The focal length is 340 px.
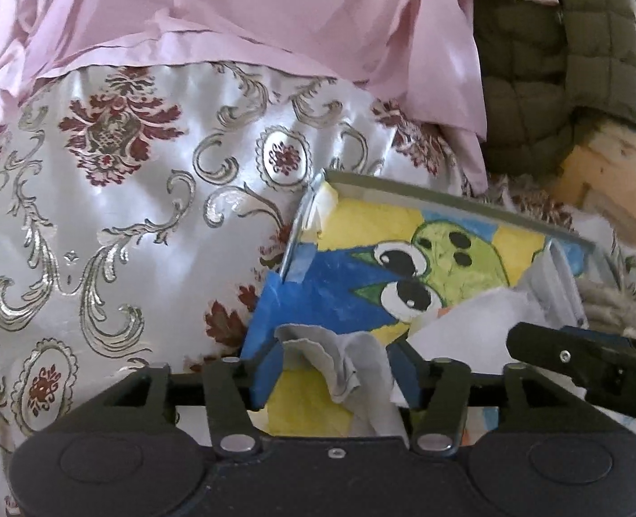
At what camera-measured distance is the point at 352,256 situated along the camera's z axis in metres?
0.298

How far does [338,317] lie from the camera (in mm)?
258

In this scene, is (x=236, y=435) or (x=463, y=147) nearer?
(x=236, y=435)

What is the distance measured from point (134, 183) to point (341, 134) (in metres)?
0.224

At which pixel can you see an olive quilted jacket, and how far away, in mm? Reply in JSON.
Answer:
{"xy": [558, 68], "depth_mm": 389}

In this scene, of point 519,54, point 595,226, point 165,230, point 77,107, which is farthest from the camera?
point 519,54

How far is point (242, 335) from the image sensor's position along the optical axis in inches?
9.39

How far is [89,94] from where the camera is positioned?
300 millimetres

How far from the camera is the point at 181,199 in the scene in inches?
11.06

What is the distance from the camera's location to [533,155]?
455mm

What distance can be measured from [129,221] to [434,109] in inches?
17.04

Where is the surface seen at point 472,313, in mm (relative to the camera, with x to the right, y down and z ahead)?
(96, 34, 191)

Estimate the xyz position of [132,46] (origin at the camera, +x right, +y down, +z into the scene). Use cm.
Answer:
(-26.3, -29.5, 34.6)

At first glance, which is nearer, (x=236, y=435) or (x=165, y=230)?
(x=236, y=435)

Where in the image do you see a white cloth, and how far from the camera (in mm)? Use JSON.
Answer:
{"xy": [351, 369], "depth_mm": 196}

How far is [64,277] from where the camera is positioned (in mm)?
211

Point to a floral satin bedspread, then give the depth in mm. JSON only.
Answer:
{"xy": [109, 225], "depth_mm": 243}

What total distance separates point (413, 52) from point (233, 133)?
31.7cm

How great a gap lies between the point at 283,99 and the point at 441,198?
8.48 inches

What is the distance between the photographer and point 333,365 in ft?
0.610
